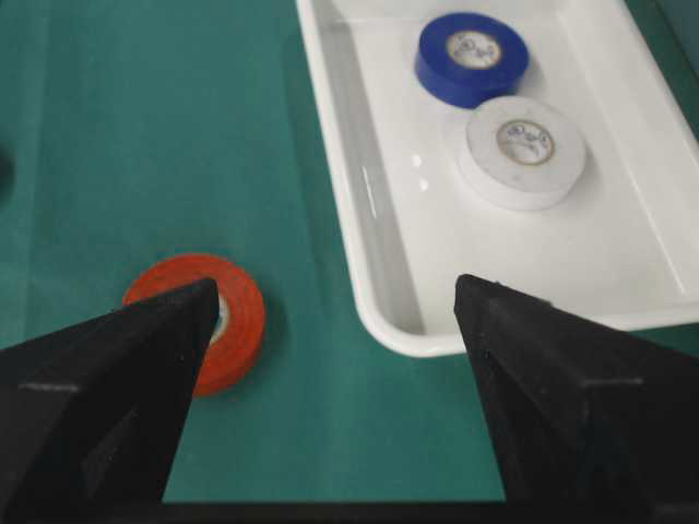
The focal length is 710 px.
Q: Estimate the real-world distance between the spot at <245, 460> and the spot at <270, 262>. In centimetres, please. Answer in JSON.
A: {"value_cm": 11.4}
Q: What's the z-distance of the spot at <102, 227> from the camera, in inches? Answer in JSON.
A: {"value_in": 16.1}
